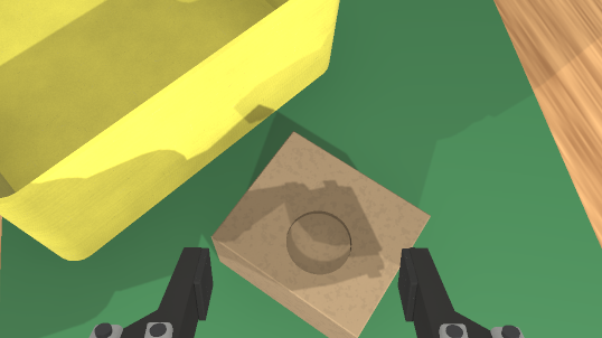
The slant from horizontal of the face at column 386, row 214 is 0°.
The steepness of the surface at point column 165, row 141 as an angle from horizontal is 90°.
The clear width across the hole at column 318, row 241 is 26 millimeters.
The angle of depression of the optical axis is 66°.
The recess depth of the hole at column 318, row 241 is 3 millimeters.
